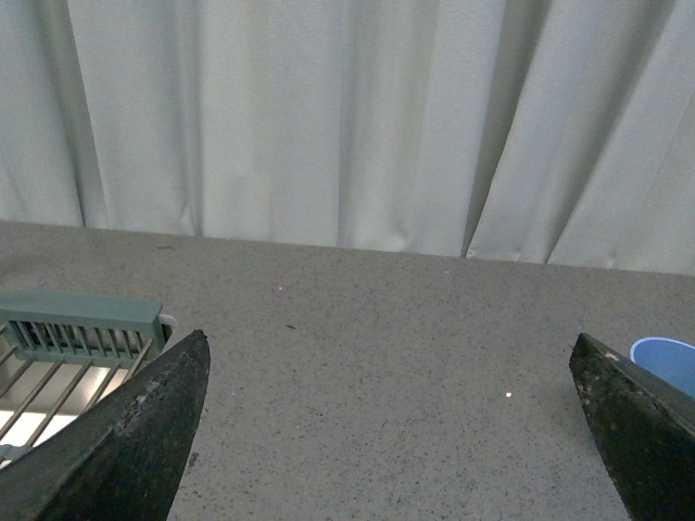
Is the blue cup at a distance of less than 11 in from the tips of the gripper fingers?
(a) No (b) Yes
(a)
